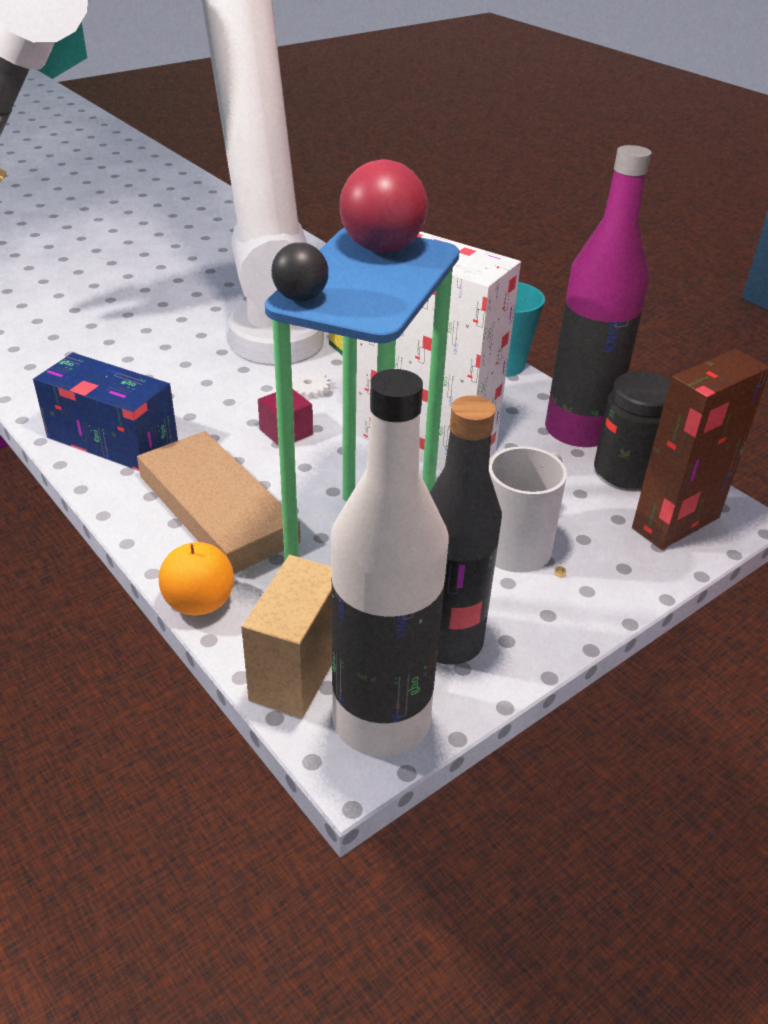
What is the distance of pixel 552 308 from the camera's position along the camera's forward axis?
307.3 centimetres

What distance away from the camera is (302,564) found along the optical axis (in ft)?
2.39

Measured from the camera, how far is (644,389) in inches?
35.56

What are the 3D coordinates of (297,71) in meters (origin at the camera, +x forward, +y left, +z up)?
(5.089, 0.470, 2.393)

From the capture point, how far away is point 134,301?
4.027 ft

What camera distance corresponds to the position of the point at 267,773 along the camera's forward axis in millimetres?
1679

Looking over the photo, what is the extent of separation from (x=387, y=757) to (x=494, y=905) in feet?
3.08

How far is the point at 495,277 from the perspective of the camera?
0.83 metres

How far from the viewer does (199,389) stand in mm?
1070

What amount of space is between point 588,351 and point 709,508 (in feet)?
0.64

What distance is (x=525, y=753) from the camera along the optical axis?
1.73m

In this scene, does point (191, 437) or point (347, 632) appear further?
point (191, 437)

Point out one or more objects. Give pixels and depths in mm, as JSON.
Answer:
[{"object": "bottle", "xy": [601, 309], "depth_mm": 903}, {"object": "box", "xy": [105, 409], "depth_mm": 918}]

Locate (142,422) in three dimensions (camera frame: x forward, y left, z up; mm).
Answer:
(921, 237, 88)

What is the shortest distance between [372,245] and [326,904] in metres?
1.15

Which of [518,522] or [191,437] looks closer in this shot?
[518,522]

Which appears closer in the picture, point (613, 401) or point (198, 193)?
point (613, 401)

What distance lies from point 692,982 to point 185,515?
3.633 ft
